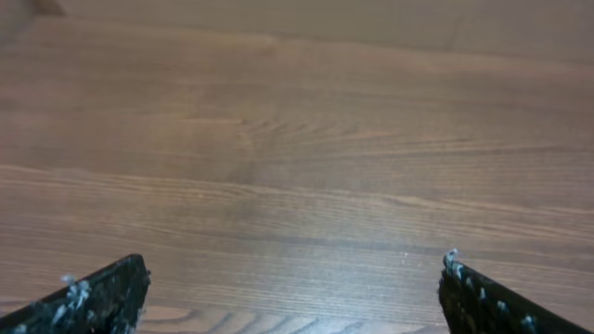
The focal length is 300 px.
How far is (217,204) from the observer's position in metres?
0.393

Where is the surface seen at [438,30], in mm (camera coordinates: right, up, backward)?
(288, 282, -613)

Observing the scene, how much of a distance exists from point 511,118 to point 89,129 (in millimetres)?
698

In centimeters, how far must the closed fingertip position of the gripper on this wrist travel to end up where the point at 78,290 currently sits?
5.6

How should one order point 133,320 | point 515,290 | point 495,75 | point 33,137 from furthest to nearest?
point 495,75 → point 33,137 → point 515,290 → point 133,320

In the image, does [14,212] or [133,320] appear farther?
[14,212]

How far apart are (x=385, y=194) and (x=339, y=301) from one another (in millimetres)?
160

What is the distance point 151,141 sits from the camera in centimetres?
44.7

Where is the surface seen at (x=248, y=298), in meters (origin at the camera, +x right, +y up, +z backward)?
(-0.055, -0.143, -0.330)

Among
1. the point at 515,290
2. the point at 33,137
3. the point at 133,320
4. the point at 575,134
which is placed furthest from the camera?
the point at 575,134

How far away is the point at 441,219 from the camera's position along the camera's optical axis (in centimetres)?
40.1

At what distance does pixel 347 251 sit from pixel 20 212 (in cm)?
40.6

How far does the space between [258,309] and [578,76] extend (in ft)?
2.508

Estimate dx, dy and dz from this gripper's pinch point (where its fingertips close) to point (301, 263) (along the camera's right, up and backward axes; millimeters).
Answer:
(5, -79, -261)

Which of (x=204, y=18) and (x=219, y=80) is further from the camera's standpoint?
(x=204, y=18)

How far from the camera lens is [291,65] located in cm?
57.6

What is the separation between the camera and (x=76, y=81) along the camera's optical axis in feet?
1.684

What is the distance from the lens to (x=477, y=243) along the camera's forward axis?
38.4 cm

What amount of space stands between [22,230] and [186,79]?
0.319 metres

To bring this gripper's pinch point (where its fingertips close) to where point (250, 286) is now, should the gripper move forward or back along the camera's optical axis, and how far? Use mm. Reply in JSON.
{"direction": "forward", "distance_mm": 242}

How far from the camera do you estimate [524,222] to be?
407 mm

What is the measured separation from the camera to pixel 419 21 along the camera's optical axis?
0.601 m

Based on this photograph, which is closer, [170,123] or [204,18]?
[170,123]

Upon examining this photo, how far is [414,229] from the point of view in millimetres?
391

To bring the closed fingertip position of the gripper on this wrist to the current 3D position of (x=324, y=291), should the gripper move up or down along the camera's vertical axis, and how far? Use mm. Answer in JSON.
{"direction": "down", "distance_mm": 106}

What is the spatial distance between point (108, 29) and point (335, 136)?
52.3cm

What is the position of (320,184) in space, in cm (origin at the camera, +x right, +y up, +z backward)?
(3.2, -2.3, -42.2)
